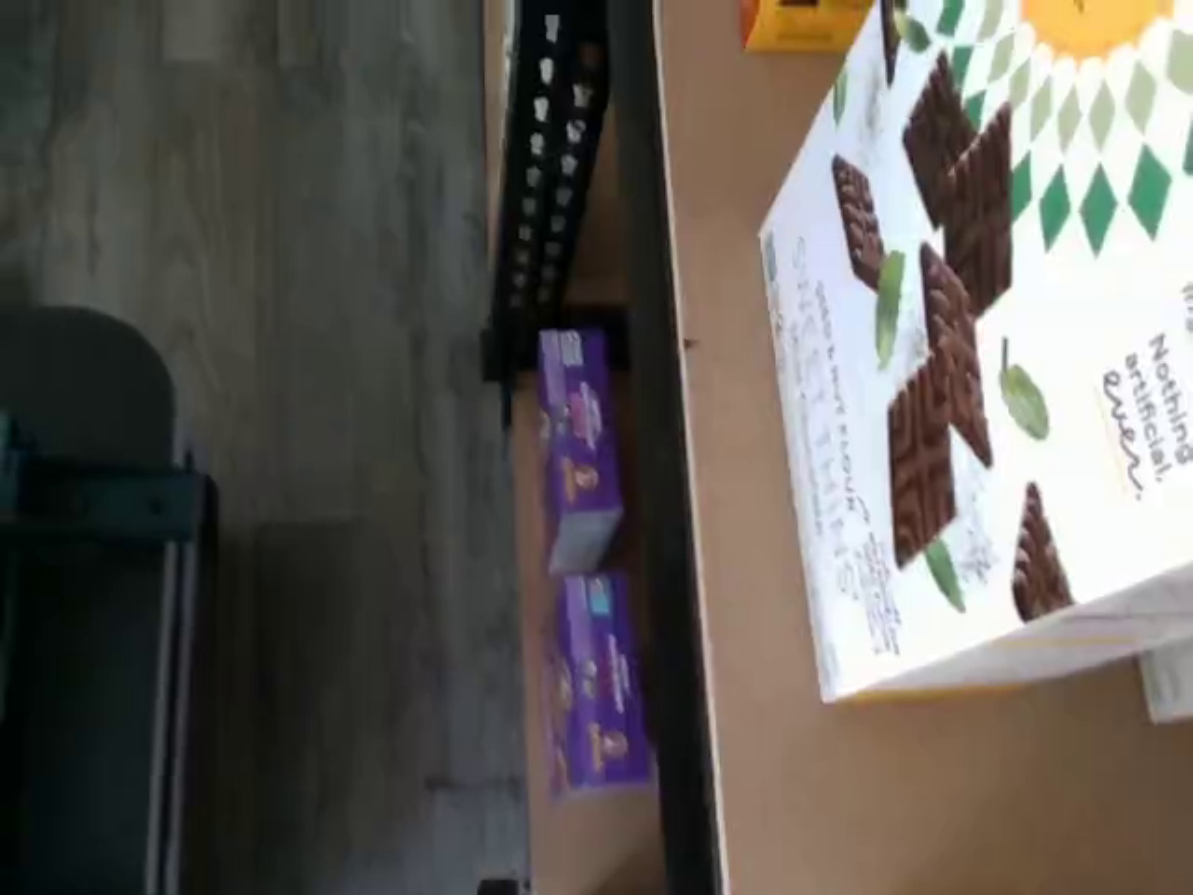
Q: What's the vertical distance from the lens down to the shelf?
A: It's 29.6cm up.
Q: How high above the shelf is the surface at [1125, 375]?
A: Its height is 15.7cm.
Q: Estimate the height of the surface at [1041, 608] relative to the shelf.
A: It's 12.0cm up.
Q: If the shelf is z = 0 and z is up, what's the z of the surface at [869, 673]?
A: Its height is 3.9cm.
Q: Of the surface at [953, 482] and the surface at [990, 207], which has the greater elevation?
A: It's the surface at [990, 207].
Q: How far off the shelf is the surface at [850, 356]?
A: Its height is 6.1cm.
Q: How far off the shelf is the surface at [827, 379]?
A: Its height is 4.4cm.
